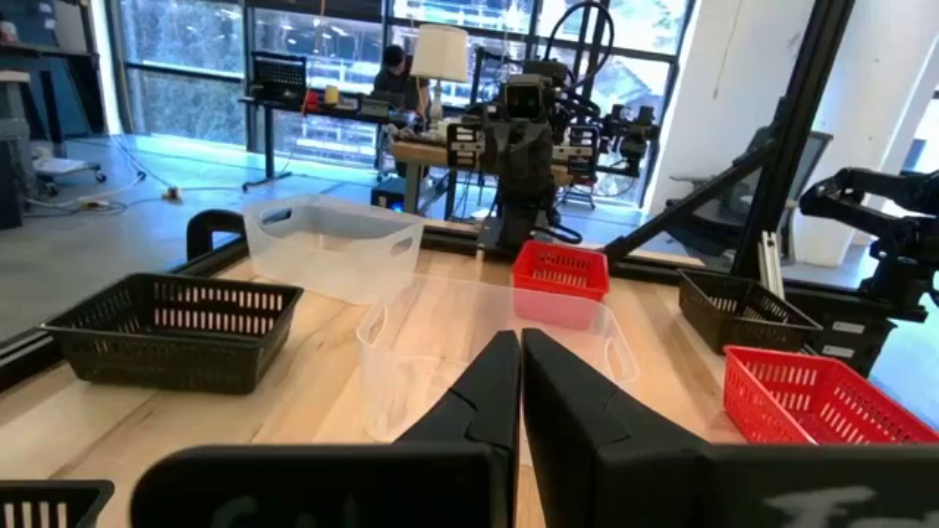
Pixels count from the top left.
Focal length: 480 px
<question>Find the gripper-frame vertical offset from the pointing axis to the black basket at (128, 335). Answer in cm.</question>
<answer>10.3 cm down.</answer>
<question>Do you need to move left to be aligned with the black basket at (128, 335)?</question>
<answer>Yes.</answer>
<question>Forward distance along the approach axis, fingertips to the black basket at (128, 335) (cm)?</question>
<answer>20.1 cm.</answer>
